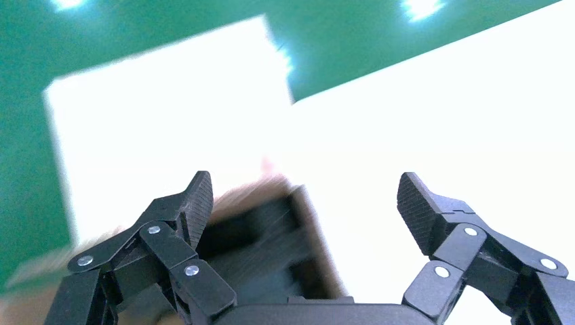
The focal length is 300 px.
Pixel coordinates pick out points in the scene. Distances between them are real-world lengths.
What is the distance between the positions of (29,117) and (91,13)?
0.176 m

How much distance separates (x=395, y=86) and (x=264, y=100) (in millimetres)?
189

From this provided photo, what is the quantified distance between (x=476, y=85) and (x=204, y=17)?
1.327 feet

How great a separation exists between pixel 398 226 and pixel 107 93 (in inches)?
18.09

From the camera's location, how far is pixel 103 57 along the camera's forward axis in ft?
1.401

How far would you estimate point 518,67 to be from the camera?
41.9 centimetres

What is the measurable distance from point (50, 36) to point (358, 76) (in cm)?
45.3

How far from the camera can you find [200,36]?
0.426m

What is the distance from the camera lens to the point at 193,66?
1.395ft

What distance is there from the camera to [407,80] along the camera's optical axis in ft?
1.382

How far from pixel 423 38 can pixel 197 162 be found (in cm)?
36.9

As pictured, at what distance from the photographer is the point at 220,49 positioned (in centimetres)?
42.5

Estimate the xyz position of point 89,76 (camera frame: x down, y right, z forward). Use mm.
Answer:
(-131, -290, 426)

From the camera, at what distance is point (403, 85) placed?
421 mm

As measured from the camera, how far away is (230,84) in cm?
42.4

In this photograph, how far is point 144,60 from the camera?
1.398 feet

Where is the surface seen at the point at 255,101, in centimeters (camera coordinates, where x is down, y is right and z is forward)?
(-9.3, -4.6, 42.3)

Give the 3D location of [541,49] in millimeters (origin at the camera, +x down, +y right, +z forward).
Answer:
(-168, 362, 418)
